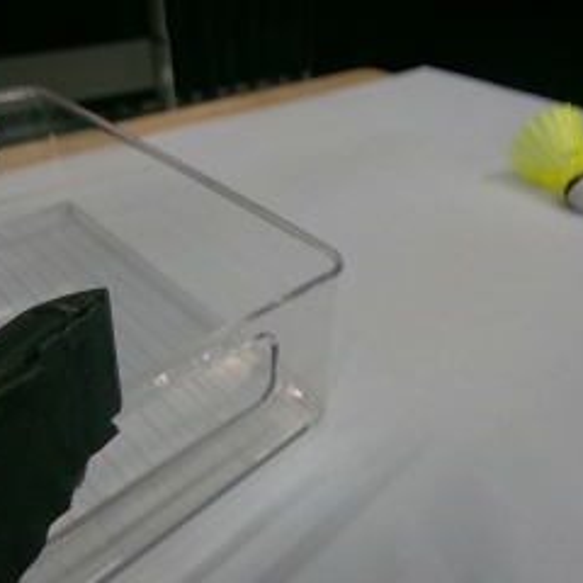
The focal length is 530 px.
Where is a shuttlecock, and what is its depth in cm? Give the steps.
Pixel: (552, 159)
Opposite edges: (538, 114), (568, 204)
Apparent size = sqrt((568 - 538)^2 + (204 - 114)^2) = 95 px
Physical size ≈ 7.5 cm
Depth = focal length * physical size / apparent size = 530 * 7.5 / 95 = 41.8 cm
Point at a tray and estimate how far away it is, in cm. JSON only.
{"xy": [25, 219], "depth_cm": 33.8}
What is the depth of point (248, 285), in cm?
23.6
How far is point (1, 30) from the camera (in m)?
1.41
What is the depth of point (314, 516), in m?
0.19
